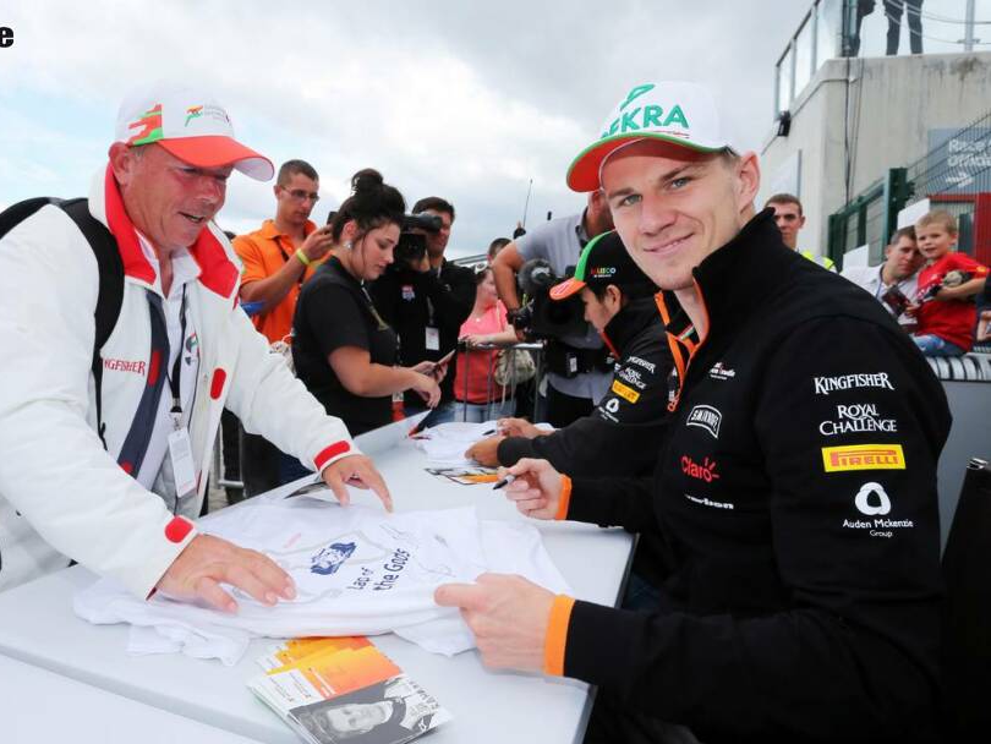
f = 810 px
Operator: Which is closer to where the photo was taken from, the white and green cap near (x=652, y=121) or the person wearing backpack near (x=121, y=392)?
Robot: the white and green cap
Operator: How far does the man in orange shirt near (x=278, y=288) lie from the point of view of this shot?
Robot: 275.7 centimeters
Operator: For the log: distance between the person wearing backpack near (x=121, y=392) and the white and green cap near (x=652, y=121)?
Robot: 82.6 centimeters
